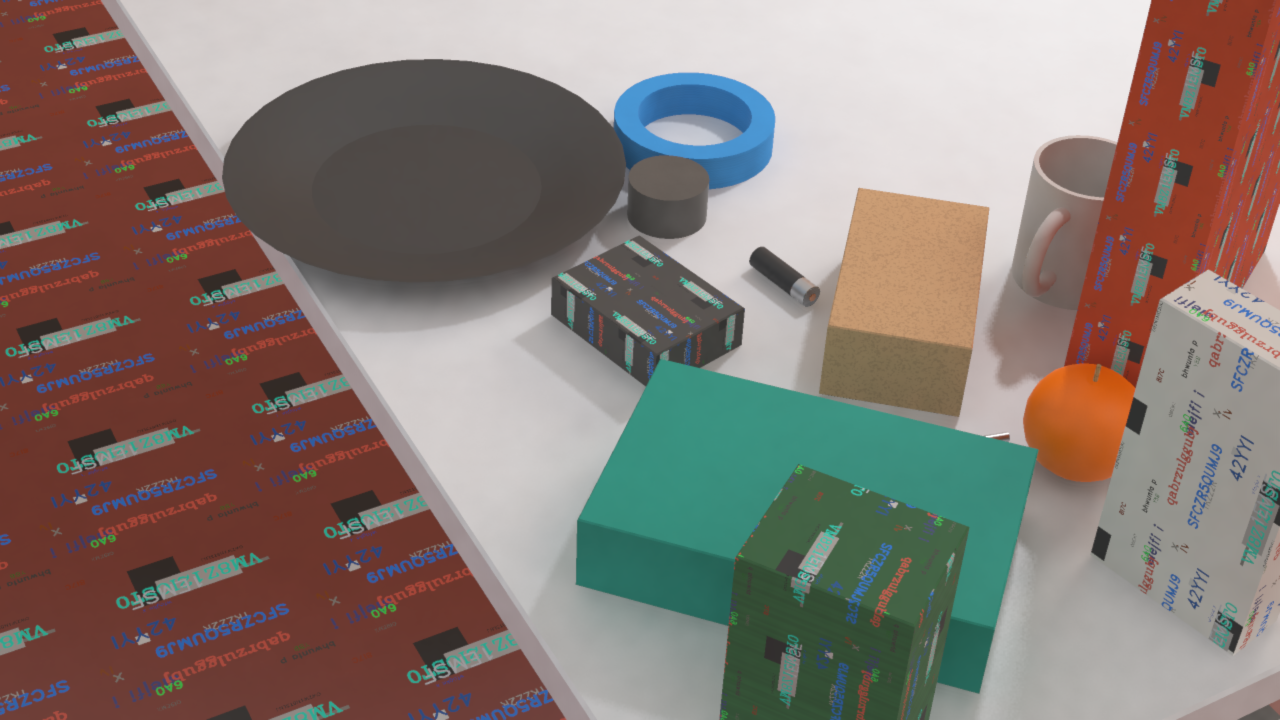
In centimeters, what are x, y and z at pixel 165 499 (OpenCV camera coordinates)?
(-49.2, 14.5, 190.9)

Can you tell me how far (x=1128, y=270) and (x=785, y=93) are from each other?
390 millimetres

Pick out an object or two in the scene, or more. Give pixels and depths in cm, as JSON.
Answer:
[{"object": "cylinder", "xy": [667, 196], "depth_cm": 113.9}, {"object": "box", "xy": [646, 309], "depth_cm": 105.1}]

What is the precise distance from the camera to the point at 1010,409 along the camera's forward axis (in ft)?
3.409

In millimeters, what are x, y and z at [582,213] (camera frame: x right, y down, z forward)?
(-36, -91, 1142)

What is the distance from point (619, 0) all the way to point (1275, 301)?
53.6cm

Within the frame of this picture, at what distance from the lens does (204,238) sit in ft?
7.423

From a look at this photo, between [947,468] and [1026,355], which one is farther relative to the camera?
[1026,355]

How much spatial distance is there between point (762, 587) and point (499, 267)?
1.268 ft

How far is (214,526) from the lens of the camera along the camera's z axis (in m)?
1.882

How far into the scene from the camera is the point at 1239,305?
0.842 metres

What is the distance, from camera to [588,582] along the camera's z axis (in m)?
0.918

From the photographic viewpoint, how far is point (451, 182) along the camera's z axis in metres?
1.186

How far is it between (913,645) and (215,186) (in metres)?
1.769

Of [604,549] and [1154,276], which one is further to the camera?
[1154,276]

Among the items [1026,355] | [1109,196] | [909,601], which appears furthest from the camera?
[1026,355]

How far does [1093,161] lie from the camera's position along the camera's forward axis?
44.15 inches

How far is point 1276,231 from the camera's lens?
1.184m
